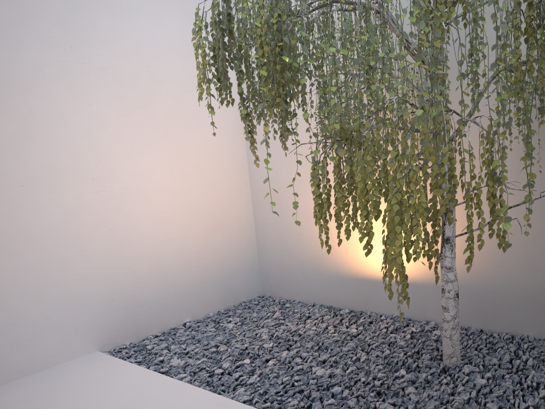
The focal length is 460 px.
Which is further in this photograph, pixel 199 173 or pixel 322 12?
pixel 199 173

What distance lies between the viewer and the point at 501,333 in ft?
9.18

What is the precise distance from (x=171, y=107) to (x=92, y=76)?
22.6 inches

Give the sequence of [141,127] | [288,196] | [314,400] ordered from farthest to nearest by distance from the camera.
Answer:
[288,196]
[141,127]
[314,400]

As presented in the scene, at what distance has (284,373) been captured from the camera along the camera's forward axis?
2.83 metres

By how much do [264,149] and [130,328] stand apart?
180cm

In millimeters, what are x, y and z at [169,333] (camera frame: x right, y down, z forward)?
(-779, 1032, 3954)

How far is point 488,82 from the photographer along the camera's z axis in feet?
6.41

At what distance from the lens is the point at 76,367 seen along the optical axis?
3432 mm

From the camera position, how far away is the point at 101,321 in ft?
12.2

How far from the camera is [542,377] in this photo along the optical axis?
6.99 feet

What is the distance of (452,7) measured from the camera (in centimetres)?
154

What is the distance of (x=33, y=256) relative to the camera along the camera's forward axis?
3467 millimetres

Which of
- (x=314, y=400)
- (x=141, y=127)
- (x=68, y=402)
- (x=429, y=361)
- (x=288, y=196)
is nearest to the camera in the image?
(x=314, y=400)

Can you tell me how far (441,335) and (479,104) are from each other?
5.15 feet

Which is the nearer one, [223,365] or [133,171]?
[223,365]

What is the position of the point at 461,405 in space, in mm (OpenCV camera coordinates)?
(915, 989, 2050)

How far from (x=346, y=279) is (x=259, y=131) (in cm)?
158

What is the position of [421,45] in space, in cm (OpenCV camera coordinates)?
(55, -62, 174)

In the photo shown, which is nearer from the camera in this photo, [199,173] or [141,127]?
[141,127]

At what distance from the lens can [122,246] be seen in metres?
3.82

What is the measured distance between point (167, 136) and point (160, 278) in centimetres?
113

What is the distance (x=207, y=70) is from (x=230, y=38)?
17 centimetres
